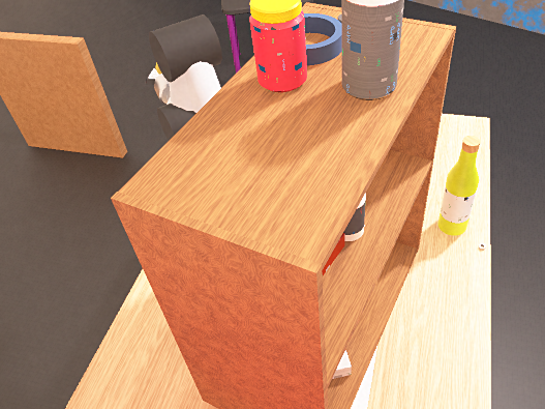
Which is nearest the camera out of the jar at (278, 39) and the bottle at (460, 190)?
The jar.
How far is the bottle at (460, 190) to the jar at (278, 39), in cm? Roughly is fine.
56 cm.
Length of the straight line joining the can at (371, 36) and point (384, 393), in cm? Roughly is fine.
59 cm.
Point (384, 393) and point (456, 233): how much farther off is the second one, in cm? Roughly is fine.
21 cm.
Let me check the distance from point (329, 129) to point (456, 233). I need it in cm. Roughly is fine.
60 cm.
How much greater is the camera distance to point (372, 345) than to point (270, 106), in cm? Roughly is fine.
29 cm.
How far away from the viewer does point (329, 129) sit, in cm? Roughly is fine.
58 cm.
